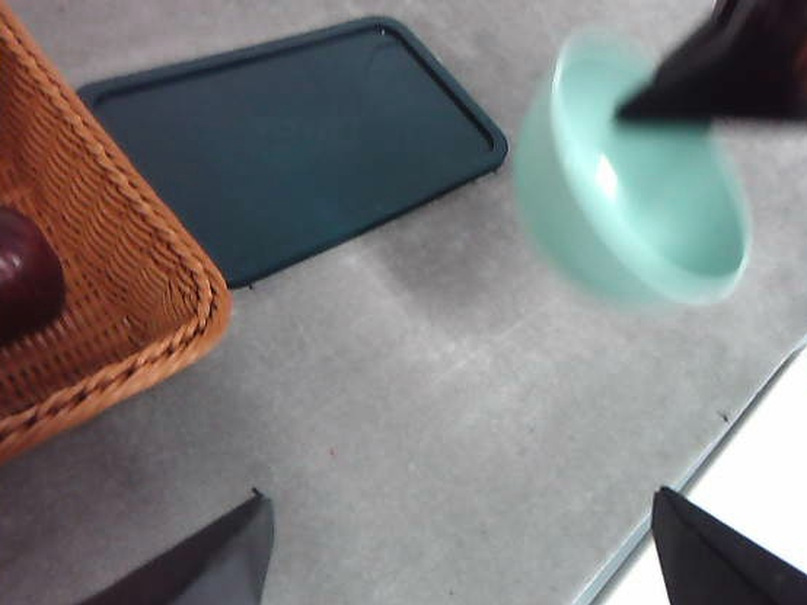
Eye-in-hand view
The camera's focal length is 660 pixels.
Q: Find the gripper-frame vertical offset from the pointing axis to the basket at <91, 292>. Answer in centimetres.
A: You'd move 2.1 centimetres down.
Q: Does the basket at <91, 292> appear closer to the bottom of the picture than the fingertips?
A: Nope.
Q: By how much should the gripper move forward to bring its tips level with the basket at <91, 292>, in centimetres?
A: 22.9 centimetres ahead.
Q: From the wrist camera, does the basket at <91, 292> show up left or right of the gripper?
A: Pretty sure it's left.
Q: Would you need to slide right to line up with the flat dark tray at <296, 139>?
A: Nope
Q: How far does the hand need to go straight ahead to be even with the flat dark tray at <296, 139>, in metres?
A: 0.367 metres in the pointing direction.
